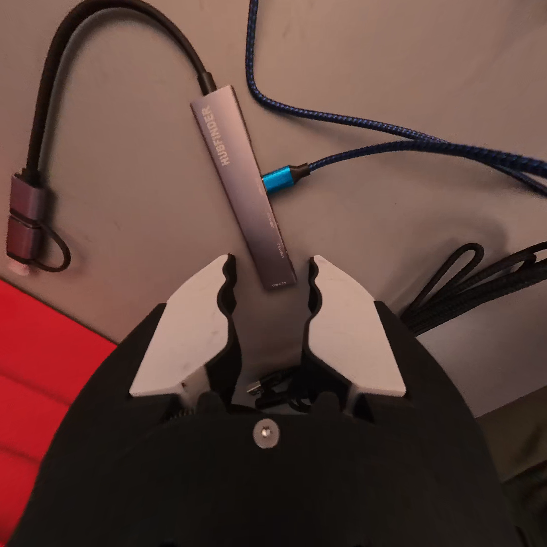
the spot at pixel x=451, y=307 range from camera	13.4 cm
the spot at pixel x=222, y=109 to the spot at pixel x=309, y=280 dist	9.2 cm
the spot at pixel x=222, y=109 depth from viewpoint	10.6 cm
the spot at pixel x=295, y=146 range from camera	11.9 cm
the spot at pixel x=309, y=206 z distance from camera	13.2 cm
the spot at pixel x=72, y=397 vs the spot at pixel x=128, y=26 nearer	the spot at pixel x=128, y=26
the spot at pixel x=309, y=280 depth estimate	12.1 cm
